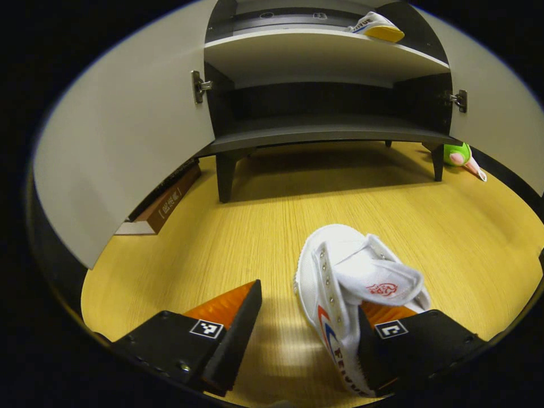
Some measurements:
Q: What's the z-distance of point <298, 187> from the camera? A rough figure will do.
A: About 13 inches
Q: Depth estimate for point <151, 177>, please. A rough figure will do.
A: About 5 inches
Q: Check whether the distance from the camera to point <359, 147> is below 10 inches. (yes/no)
A: No
Q: Find which of point <337, 97> and point <255, 245> lies farther from the camera.
A: Point <337, 97>
Q: Estimate the distance between the camera and point <268, 266>. A rough figure will do.
A: About 8 inches
Q: If I'm looking through this camera, how far away is point <208, 275>? A rough figure will do.
A: About 8 inches
Q: Roughly how far is point <298, 187> from point <255, 245> in the actual scene? A rough figure will do.
A: About 6 inches
